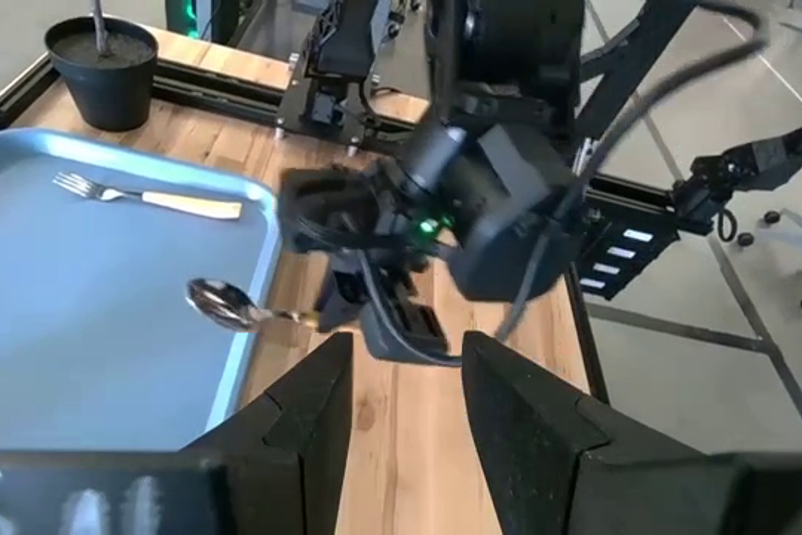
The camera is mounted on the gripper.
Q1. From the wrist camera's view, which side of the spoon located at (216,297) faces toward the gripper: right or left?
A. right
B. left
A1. A. right

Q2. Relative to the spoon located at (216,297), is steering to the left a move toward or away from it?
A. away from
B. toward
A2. B. toward

